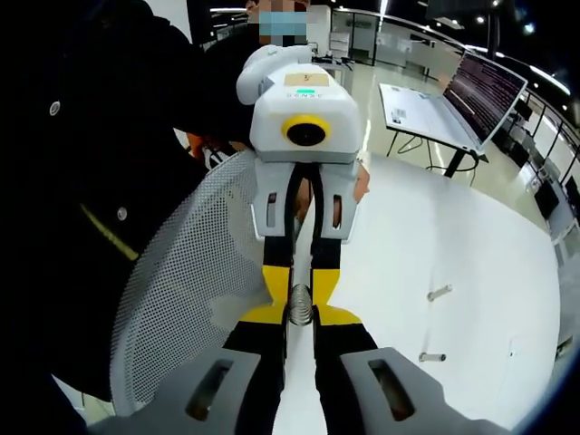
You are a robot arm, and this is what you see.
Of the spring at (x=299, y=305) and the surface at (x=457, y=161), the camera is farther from the surface at (x=457, y=161).
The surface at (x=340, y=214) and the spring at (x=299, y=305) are 7 cm apart.
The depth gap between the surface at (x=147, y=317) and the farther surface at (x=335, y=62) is 123 cm.
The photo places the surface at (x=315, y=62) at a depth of 140 cm.
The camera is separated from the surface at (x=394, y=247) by 32 cm.
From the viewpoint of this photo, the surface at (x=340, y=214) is 14 cm away.
